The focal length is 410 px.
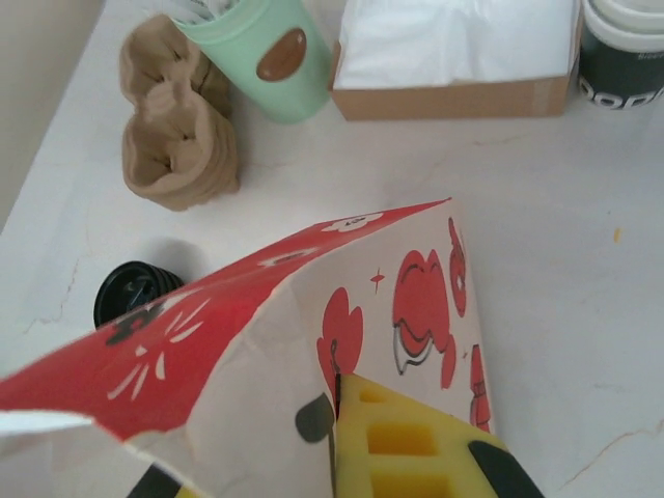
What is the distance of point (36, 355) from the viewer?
531 millimetres

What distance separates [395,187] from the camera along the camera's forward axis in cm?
39.8

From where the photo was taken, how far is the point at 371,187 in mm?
408

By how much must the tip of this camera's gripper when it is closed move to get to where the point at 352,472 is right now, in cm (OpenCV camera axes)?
(0.2, -0.3, -3.8)

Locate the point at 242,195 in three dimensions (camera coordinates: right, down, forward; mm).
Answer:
(-100, -61, 466)

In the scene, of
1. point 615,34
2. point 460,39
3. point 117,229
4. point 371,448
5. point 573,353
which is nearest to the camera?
point 371,448

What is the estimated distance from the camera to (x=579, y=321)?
312 millimetres

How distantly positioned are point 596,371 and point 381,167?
9.91 inches

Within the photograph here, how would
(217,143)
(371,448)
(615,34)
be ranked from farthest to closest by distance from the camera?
1. (217,143)
2. (615,34)
3. (371,448)

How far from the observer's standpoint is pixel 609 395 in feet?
0.96

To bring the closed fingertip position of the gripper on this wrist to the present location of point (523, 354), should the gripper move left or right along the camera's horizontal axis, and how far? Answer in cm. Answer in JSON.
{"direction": "right", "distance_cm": 15.2}

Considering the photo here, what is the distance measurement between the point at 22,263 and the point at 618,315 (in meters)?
0.73

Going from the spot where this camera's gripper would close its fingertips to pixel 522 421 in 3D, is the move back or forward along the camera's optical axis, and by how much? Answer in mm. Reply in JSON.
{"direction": "forward", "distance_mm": 216}

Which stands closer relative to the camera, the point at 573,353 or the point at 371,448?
the point at 371,448

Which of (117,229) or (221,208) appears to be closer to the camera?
(221,208)

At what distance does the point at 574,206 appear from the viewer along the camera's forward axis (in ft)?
1.09

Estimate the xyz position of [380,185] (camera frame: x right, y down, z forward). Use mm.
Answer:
(50, -63, 405)

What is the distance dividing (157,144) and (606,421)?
0.48m

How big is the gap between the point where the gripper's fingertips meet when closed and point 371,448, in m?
0.03

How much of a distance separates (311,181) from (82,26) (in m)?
0.63

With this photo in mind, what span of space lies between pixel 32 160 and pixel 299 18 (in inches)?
21.74

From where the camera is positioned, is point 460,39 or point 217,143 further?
point 217,143

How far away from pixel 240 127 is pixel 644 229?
41.8 cm

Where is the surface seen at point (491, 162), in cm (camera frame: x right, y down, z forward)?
(14.6, -7.9, 36.9)

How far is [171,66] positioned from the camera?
47.7 centimetres

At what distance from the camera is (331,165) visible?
432 millimetres

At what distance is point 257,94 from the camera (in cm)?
41.7
